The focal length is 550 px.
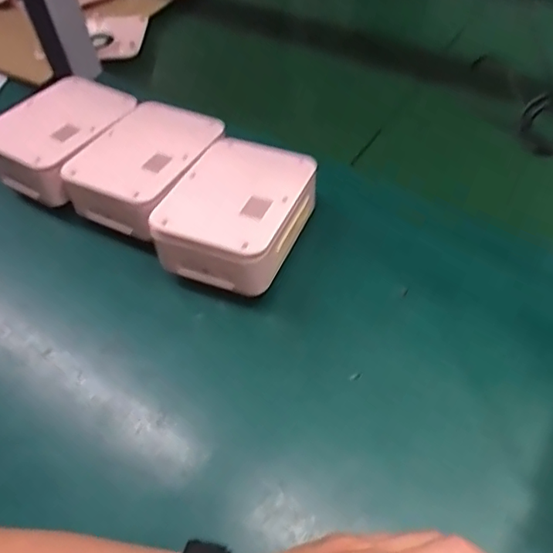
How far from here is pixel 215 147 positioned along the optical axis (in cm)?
47.8

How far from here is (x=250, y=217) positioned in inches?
16.64

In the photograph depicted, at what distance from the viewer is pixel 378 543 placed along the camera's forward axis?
0.286 m

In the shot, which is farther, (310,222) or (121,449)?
(310,222)

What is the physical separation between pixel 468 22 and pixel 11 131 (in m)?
0.603

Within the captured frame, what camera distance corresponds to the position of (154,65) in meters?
0.675

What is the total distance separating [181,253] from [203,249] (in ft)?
0.075

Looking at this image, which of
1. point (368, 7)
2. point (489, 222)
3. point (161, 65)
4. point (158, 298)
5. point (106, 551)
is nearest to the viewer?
point (106, 551)

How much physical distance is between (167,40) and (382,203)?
37.6 cm

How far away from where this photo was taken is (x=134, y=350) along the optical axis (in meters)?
0.421

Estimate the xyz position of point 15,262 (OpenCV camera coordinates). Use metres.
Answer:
(-0.460, -0.025, 0.974)

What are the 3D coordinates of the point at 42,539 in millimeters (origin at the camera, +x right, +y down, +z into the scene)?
(-129, 145, 306)

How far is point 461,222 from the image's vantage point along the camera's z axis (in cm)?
54.9

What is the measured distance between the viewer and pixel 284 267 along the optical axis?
46.2 centimetres

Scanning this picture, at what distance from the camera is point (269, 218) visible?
41.9cm

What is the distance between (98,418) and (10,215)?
1.854 ft

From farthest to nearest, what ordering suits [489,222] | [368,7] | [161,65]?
[368,7] → [161,65] → [489,222]

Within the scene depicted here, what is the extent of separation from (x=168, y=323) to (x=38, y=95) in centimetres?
27.9

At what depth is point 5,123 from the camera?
0.512 m

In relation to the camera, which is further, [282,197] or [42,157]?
[42,157]

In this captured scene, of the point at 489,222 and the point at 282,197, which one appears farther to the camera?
the point at 489,222

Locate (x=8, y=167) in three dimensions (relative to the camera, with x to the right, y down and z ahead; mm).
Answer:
(-246, -100, 508)

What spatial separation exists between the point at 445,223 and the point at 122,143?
313 millimetres
